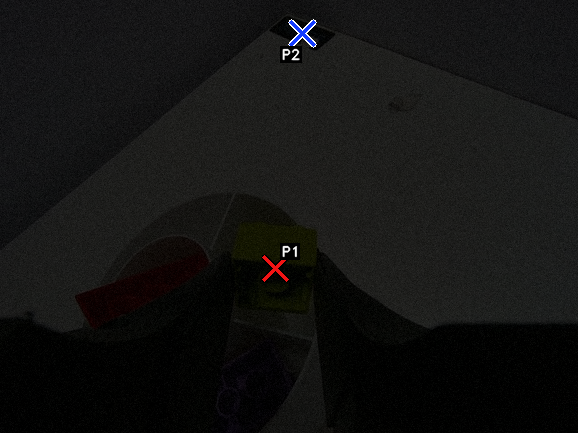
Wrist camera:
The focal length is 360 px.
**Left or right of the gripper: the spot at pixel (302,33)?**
right

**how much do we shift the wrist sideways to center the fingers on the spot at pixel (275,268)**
0.1 cm to the right

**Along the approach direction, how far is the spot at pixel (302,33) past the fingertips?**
about 39.8 cm

